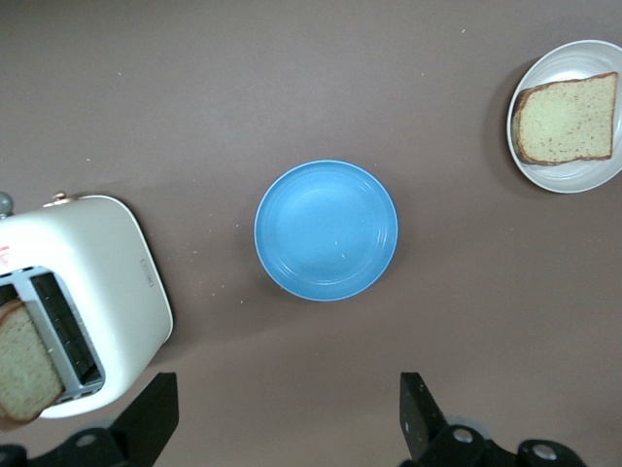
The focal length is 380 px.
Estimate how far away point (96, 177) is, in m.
0.510
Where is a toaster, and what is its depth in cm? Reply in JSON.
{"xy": [76, 260], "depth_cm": 37.6}
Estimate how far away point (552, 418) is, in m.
0.635
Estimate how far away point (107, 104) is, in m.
0.491
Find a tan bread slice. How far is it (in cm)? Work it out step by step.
Pixel: (562, 122)
Opposite edges: (563, 81), (571, 160)
Size in the image = sqrt((571 - 563)^2 + (160 - 81)^2) = 79 px
Real size: about 10.8 cm
Depth = focal length * real size / size in the image = 380 * 10.8 / 79 = 51.9 cm
